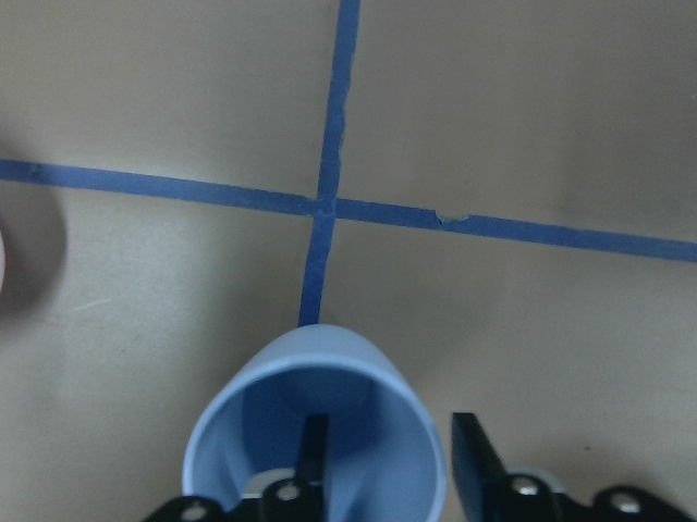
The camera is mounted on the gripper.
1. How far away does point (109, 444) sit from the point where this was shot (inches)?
roughly 10.0 inches
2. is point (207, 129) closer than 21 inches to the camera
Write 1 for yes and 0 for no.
1
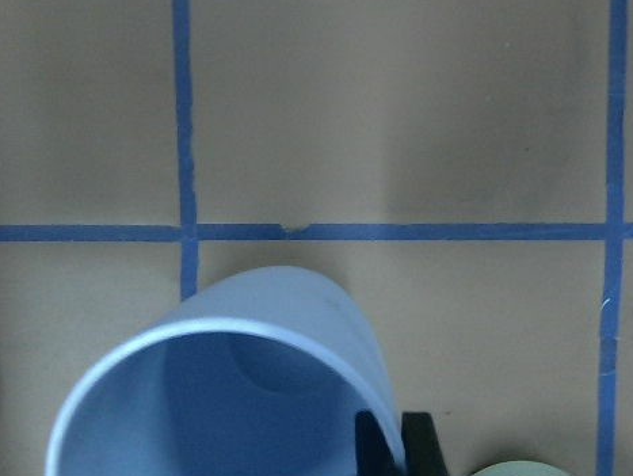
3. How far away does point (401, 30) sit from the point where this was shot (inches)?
roughly 13.6 inches
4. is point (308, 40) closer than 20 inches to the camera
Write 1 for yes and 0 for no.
1
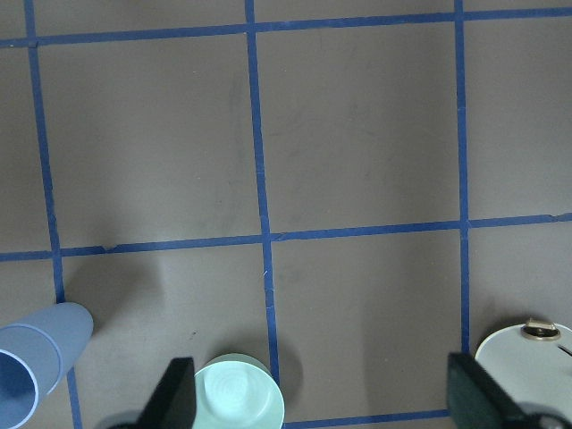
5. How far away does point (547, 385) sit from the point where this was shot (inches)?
roughly 20.3 inches
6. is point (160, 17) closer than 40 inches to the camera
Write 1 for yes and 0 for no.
1
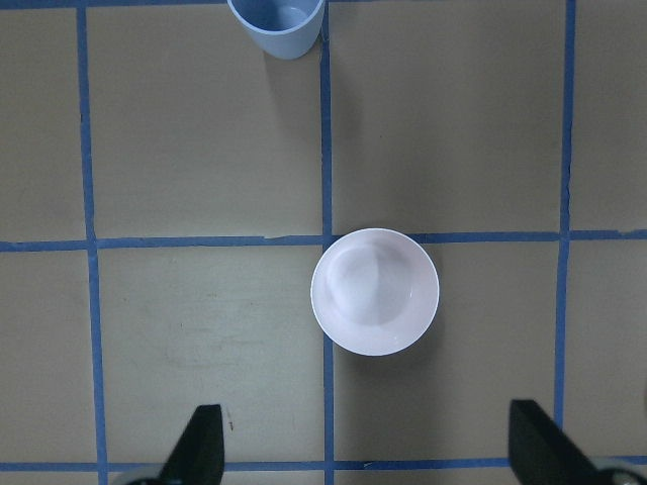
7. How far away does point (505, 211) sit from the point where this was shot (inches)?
roughly 18.6 inches
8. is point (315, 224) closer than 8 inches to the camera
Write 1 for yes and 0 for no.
0
